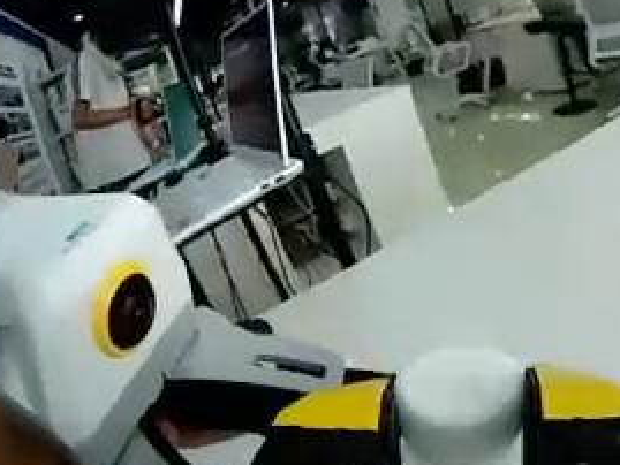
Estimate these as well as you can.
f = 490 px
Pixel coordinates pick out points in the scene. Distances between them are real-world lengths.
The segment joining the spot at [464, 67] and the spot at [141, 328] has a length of 186.5 in.
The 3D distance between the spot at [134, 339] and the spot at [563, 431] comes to 4.3 in.
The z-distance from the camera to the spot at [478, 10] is 175.4 in.
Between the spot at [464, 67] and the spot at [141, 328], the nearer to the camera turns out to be the spot at [141, 328].
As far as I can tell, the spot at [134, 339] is 5.1 in from the camera.
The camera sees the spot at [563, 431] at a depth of 3.1 in.
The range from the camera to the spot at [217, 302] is 78.7 in.
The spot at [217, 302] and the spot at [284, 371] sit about 74.0 in from each other.
